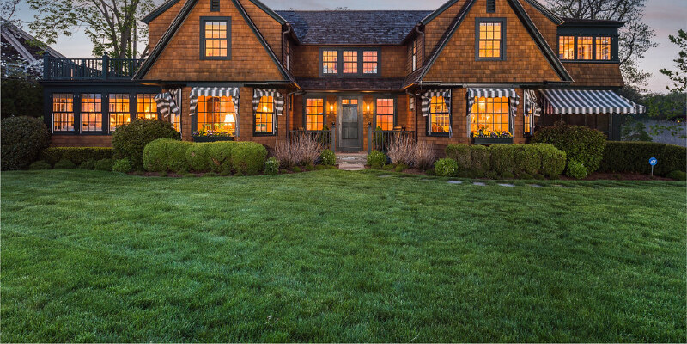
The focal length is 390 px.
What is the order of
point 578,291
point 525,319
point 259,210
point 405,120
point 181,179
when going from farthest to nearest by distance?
point 405,120
point 181,179
point 259,210
point 578,291
point 525,319

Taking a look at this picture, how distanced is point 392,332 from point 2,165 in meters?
18.7

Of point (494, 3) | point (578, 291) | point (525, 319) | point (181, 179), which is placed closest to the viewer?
point (525, 319)

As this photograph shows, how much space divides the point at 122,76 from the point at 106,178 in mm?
8998

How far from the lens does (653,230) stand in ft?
20.5

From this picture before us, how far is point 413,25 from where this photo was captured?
21.3m

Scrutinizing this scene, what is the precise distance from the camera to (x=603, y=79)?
18562 millimetres

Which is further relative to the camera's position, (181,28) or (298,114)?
(298,114)

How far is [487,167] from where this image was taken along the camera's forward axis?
13414mm

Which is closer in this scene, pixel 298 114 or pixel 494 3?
pixel 494 3

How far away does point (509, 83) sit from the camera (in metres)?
16.4

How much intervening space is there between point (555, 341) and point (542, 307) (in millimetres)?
602

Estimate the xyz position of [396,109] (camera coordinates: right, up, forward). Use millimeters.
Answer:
(2723, 3210, 20047)

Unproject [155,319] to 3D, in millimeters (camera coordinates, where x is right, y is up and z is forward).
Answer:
(-1516, -1190, 3141)

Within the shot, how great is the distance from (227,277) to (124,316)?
1.03 m

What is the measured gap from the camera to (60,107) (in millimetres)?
19031

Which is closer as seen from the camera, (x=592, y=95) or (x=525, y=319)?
(x=525, y=319)

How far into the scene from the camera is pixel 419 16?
22.3m

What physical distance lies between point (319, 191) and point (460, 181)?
192 inches

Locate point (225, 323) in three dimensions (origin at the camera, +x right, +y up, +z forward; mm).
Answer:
(-939, -1205, 3092)

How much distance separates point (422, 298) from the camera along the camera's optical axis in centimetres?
357

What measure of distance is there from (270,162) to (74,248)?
29.3ft

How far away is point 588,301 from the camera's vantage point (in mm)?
3555
